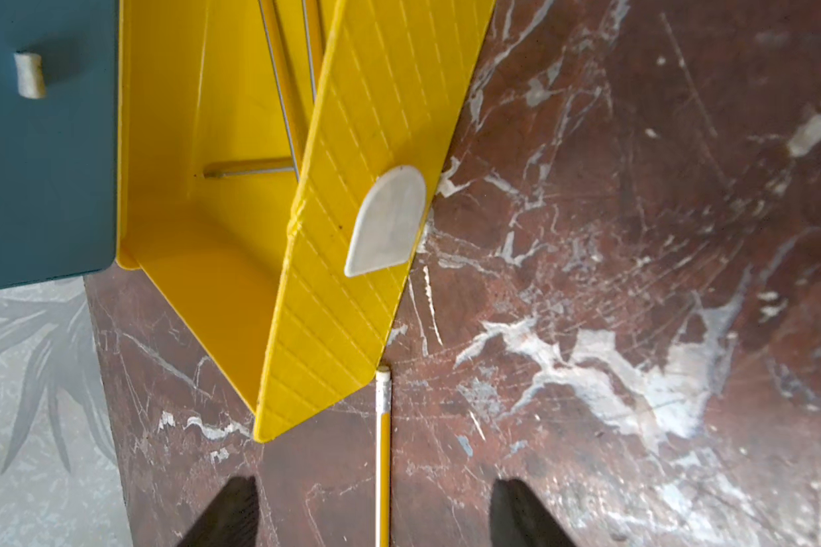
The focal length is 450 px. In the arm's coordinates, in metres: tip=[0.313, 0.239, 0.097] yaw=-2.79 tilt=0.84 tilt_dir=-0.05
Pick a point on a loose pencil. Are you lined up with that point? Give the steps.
Loose pencil: pixel (381, 494)
Spot straight below the gripper: (558, 363)
Offset right in the image ≈ -0.079 m
Offset up in the image ≈ -0.087 m
Image right, in the arm's axes = (cos(yaw), sin(yaw)) = (cos(-2.79), sin(-2.79)) = (-0.939, -0.344)
Image up, in the arm's axes = (-sin(yaw), cos(yaw)) = (0.344, -0.939)
Move = offset right · image right + offset up · image up = -0.079 · (-0.939, -0.344) + (-0.087) · (0.344, -0.939) = (0.044, 0.109) m
Target = tip + move = (0.313, 0.239) + (0.044, 0.109) = (0.357, 0.348) m
Distance to move = √(0.044² + 0.109²) = 0.118 m
Lined up (within 0.02 m)? 0.118 ≥ 0.02, so no
